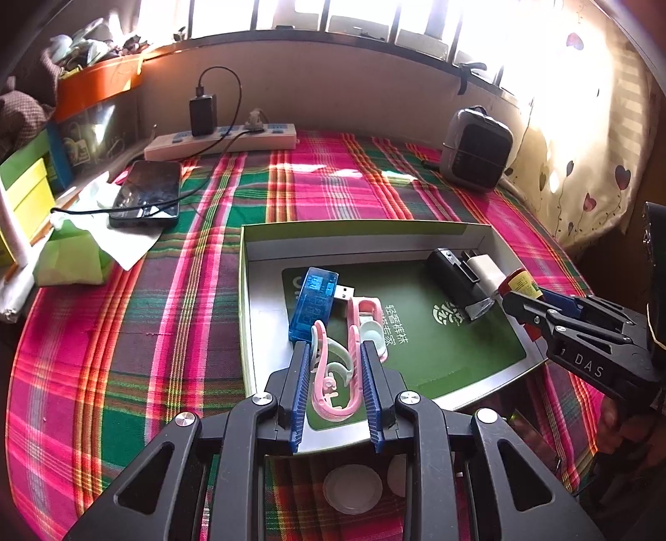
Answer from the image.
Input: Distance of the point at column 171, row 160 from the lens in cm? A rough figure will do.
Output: Seen from the camera, the point at column 171, row 160 lies at a depth of 31 cm.
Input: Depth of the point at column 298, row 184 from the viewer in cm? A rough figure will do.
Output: Seen from the camera, the point at column 298, row 184 lies at a depth of 28 cm.
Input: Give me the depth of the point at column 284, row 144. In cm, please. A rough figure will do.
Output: The distance between the lens and the point at column 284, row 144 is 35 cm.
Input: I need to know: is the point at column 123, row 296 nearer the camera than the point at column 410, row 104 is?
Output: Yep
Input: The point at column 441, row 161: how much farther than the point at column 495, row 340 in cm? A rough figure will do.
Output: Seen from the camera, the point at column 441, row 161 lies further off than the point at column 495, row 340 by about 19 cm.
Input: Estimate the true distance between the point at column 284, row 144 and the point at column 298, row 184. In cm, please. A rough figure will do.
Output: In the real scene, the point at column 284, row 144 and the point at column 298, row 184 are separated by 12 cm, point to point.
